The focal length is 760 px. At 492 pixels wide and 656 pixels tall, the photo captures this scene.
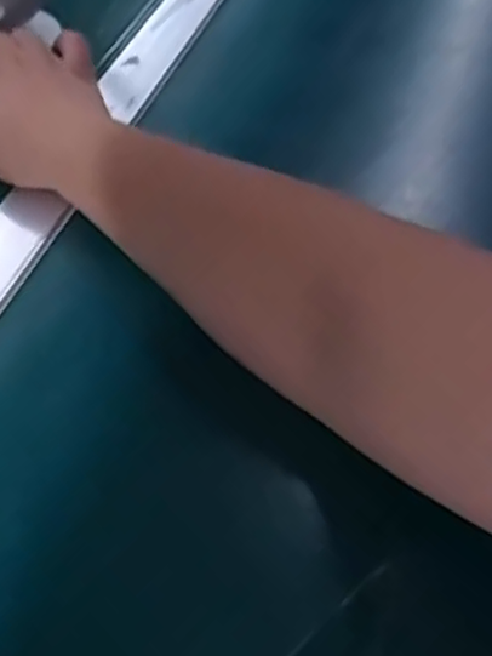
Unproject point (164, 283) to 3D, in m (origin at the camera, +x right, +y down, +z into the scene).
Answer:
(-0.037, -0.020, 0.351)

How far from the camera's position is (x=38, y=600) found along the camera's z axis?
0.273 m

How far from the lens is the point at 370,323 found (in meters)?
0.263

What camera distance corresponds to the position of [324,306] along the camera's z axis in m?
0.276

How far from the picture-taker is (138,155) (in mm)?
364

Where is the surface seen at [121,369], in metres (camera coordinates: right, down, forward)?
(-0.052, 0.018, 0.322)

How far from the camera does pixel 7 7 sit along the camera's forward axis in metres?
0.465

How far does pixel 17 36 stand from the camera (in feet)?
1.489

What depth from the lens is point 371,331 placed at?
0.863 feet

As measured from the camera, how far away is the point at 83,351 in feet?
1.107

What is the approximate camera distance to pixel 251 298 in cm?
30.4

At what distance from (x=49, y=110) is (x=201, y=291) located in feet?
0.532

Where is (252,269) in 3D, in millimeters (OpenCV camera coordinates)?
(3, -23, 305)
